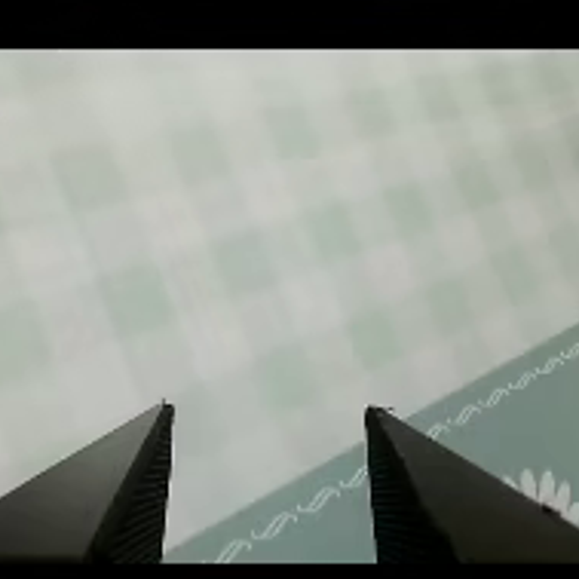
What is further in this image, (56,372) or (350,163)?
(350,163)

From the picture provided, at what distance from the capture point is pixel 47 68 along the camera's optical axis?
44.4 centimetres

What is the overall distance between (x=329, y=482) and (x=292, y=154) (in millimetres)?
224

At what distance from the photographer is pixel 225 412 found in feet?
1.438

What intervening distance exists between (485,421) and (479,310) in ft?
0.276

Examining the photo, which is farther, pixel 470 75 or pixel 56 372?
pixel 470 75

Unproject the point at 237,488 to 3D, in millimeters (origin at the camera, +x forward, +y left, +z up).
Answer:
(428, 31, -117)

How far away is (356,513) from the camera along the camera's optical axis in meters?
0.461

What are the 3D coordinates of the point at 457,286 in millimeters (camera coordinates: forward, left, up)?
(557, -127, 2)

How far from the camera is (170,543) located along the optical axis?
1.312ft

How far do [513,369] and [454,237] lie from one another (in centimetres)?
11.0

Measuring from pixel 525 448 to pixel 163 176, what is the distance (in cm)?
32.6

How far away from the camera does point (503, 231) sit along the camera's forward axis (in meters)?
0.597

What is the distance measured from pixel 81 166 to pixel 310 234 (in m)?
0.158

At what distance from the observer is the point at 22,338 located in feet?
1.294

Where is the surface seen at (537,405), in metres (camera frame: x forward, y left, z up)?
(0.562, -0.190, -0.089)

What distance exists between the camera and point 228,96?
503 millimetres

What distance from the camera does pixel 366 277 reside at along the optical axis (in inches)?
20.39

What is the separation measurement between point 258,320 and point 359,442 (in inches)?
4.10

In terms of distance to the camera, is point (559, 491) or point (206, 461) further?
point (559, 491)

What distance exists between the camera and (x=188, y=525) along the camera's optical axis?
0.408 metres
